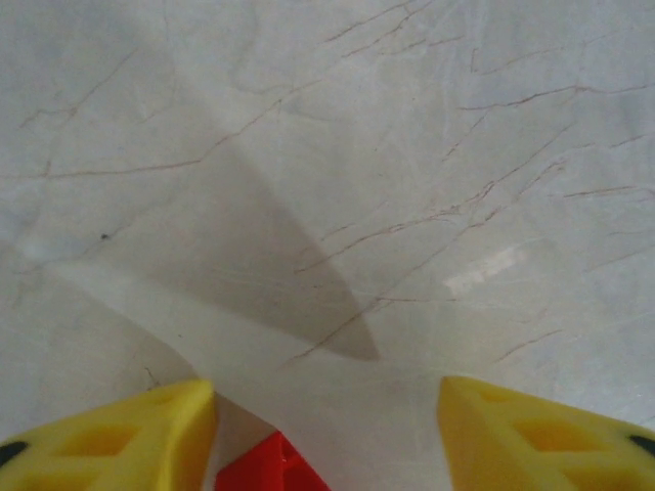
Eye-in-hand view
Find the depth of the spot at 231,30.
approximately 0.079 m
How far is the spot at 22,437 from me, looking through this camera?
approximately 0.064 m
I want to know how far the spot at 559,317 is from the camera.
approximately 0.100 m
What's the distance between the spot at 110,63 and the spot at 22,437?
approximately 0.068 m
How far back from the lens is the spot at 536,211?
approximately 0.094 m
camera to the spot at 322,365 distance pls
approximately 0.095 m
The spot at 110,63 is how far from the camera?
approximately 0.078 m
